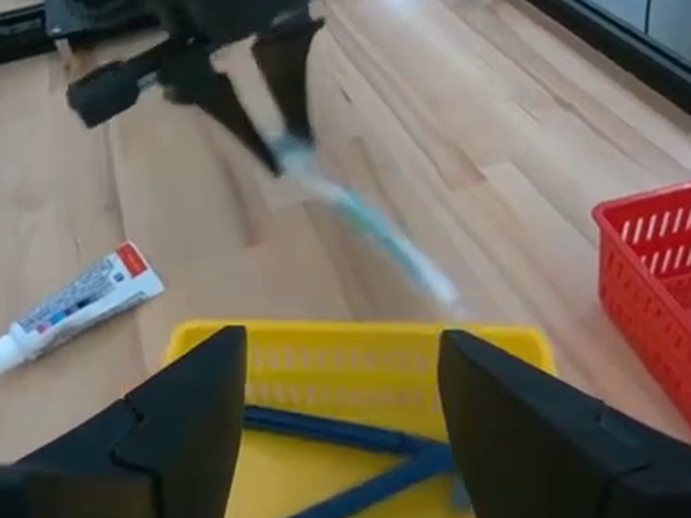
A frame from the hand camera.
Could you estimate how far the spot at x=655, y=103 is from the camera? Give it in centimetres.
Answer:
43.3 cm
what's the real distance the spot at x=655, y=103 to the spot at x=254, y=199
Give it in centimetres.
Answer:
29.0 cm
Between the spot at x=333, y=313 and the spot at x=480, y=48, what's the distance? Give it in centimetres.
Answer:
29.2 cm
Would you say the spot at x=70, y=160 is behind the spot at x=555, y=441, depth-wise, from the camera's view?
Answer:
Yes
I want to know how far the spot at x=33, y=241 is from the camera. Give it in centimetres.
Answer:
37.4 cm
